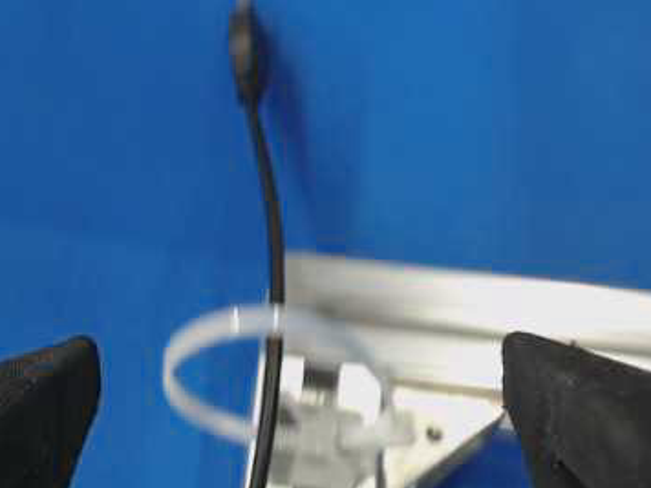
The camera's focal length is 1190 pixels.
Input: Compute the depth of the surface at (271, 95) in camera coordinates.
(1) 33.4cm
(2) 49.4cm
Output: 1
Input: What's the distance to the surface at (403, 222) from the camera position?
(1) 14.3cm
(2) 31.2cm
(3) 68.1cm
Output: 2
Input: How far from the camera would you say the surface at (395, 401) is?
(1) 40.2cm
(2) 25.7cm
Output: 2
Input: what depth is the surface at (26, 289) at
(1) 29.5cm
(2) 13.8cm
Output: 1
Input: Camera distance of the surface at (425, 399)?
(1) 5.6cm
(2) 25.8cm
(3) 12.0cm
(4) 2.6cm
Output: 2
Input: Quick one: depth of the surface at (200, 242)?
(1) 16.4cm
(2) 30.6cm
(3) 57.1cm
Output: 2
